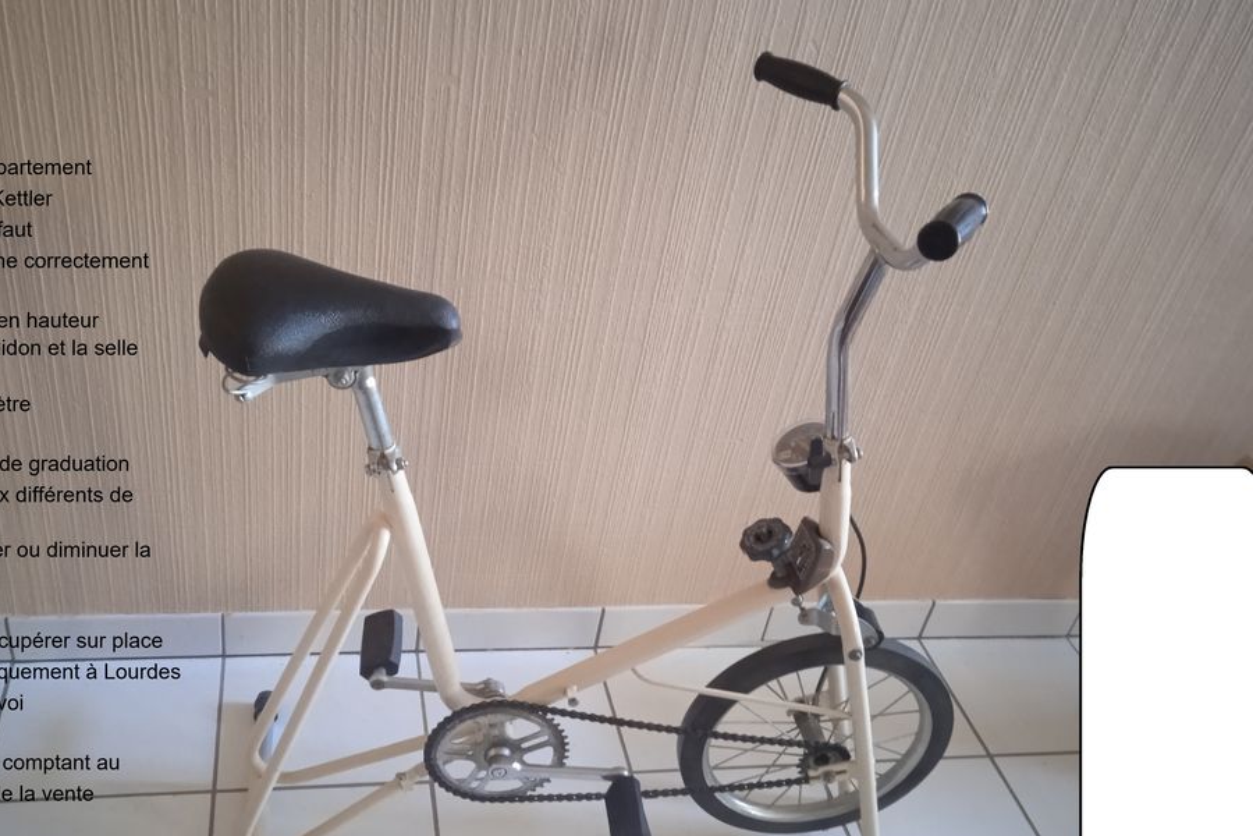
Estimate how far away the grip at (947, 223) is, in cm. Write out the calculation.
Edges: (982, 197), (922, 258)
Actual size ≈ 6.6 cm
Size in the image = sqrt((982 - 922)^2 + (258 - 197)^2) = 86 px
Focal length ≈ 1130 px
Depth = focal length * actual size / size in the image = 1130 * 6.6 / 86 = 86.7 cm
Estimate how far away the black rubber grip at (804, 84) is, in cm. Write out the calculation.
Edges: (754, 63), (840, 95)
Actual size ≈ 9.2 cm
Size in the image = sqrt((840 - 754)^2 + (95 - 63)^2) = 92 px
Depth = focal length * actual size / size in the image = 1130 * 9.2 / 92 = 113.0 cm
